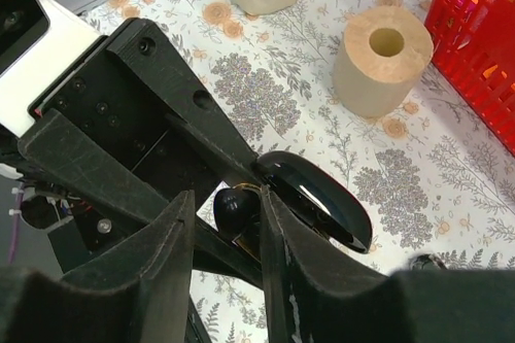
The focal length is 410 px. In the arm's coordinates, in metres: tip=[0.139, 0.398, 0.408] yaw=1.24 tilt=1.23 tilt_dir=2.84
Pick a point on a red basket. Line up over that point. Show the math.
Red basket: pixel (509, 29)
Going straight down, the gripper lands at: (228, 201)
Gap right in the picture ≈ 0.264 m
Gap up in the picture ≈ 0.221 m
Picture right, in the arm's axes = (cos(yaw), sin(yaw)) = (cos(1.24), sin(1.24)) = (0.325, 0.946)
Picture up, in the arm's axes = (-sin(yaw), cos(yaw)) = (-0.946, 0.325)
Move = gap right × picture right + gap up × picture up = 0.264 × (0.325, 0.946) + 0.221 × (-0.946, 0.325) = (-0.123, 0.322) m
Target = tip + move = (0.139, 0.398) + (-0.123, 0.322) = (0.016, 0.720) m
Length of the move = √((-0.123)² + 0.322²) = 0.345 m
Lined up to begin with (within 0.02 m)? 0.345 ≥ 0.02, so no
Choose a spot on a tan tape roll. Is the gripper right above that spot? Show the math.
Tan tape roll: pixel (383, 60)
Going straight down, the gripper lands at: (228, 201)
Gap right in the picture ≈ 0.150 m
Gap up in the picture ≈ 0.224 m
Picture right, in the arm's axes = (cos(yaw), sin(yaw)) = (cos(1.24), sin(1.24)) = (0.325, 0.946)
Picture up, in the arm's axes = (-sin(yaw), cos(yaw)) = (-0.946, 0.325)
Move = gap right × picture right + gap up × picture up = 0.150 × (0.325, 0.946) + 0.224 × (-0.946, 0.325) = (-0.163, 0.215) m
Target = tip + move = (0.139, 0.398) + (-0.163, 0.215) = (-0.024, 0.613) m
Length of the move = √((-0.163)² + 0.215²) = 0.270 m
Lined up (within 0.02 m)? 0.270 ≥ 0.02, so no
